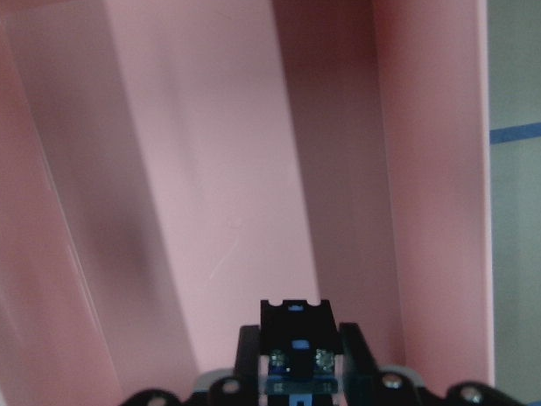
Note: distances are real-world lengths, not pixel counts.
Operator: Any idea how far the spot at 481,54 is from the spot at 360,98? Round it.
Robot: 9 centimetres.
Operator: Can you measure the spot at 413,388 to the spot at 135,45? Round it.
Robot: 23 centimetres.
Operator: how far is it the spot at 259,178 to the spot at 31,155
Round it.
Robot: 14 centimetres.
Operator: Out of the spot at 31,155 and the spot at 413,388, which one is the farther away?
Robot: The spot at 31,155.
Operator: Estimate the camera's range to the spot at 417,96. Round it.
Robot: 22 centimetres.
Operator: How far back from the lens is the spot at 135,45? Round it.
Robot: 24 centimetres.
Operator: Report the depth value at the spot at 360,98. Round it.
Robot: 26 centimetres.
